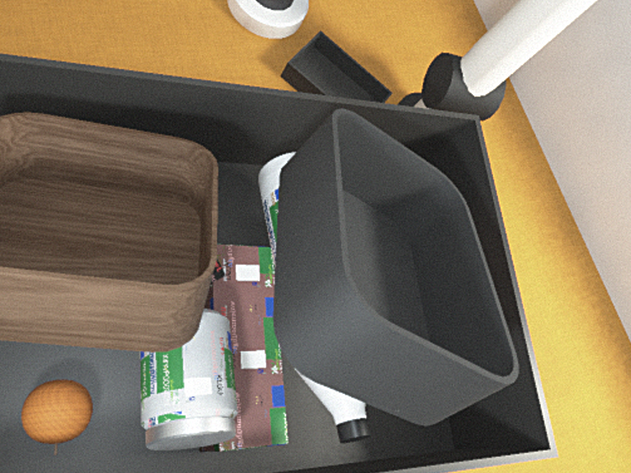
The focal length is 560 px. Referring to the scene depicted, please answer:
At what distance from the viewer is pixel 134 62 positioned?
2.453 feet

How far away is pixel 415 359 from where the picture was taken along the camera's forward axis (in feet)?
1.39

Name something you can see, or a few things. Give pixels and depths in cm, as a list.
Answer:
- tray (331, 73): 86.6 cm
- bin (395, 272): 61.5 cm
- jar (191, 389): 48.7 cm

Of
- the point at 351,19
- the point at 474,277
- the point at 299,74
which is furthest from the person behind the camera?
the point at 351,19

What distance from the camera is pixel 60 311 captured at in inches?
16.27

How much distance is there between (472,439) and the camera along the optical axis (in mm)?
699

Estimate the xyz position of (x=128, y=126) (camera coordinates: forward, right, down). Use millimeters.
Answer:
(634, -214, -126)

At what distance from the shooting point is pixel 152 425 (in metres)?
0.49

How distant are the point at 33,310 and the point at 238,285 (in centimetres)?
24.1

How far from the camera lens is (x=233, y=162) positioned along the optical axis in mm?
748

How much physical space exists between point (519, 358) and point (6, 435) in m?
0.54

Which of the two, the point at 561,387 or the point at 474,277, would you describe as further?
the point at 561,387

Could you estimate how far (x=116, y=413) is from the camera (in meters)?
0.60

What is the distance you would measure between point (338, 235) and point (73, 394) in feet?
1.02

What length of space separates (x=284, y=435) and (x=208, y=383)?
0.13 metres

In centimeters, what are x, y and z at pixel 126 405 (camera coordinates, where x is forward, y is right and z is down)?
(60.2, -20.3, 18.1)

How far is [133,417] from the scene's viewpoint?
1.973ft
